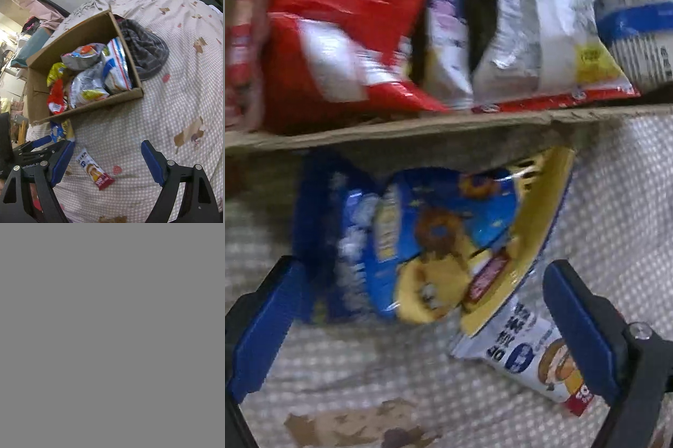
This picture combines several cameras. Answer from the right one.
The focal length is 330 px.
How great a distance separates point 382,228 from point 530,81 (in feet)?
0.31

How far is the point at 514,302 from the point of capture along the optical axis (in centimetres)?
16.1

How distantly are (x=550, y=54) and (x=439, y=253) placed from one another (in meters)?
0.10

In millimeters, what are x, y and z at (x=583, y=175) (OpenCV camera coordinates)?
(82, -27, 188)

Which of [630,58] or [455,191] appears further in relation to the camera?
[630,58]

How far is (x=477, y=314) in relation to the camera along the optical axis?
112mm

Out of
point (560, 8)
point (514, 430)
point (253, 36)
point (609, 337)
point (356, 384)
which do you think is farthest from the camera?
point (514, 430)

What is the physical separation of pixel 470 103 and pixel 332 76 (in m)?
0.07

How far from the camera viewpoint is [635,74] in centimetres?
15.5

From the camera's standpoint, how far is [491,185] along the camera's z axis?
108 mm

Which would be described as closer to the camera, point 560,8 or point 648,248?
point 560,8

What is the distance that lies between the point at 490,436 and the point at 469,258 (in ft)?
0.40

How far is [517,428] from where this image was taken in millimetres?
163

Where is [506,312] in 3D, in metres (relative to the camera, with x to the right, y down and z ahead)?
(0.029, 0.044, 0.159)

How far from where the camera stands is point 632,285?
0.20 meters

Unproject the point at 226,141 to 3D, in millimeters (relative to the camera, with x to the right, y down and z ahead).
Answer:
(-50, -17, 60)

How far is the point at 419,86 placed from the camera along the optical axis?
138 mm

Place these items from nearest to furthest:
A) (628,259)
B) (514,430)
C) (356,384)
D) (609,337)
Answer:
1. (609,337)
2. (356,384)
3. (514,430)
4. (628,259)

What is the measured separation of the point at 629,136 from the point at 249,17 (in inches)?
9.66

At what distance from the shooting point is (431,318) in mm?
117

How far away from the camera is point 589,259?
18.4 cm

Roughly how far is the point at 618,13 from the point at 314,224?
0.19 m

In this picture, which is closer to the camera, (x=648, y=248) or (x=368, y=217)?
(x=368, y=217)
